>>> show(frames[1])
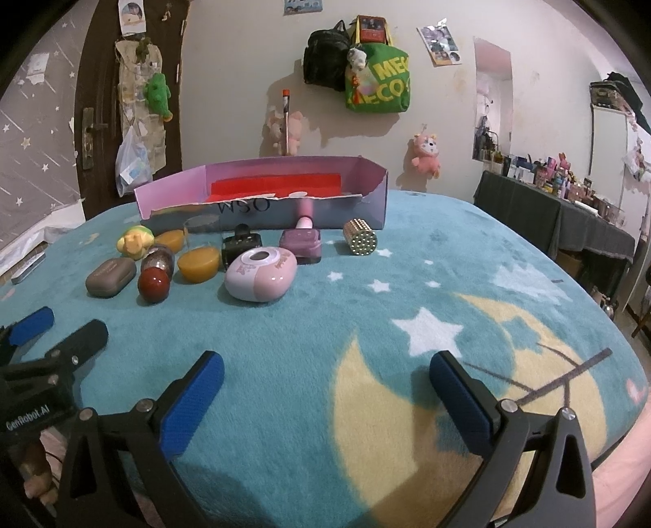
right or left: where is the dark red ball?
left

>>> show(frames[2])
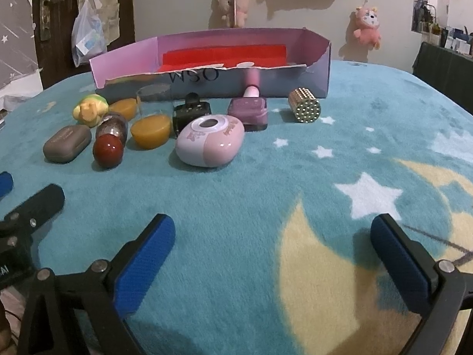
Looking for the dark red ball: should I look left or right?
left

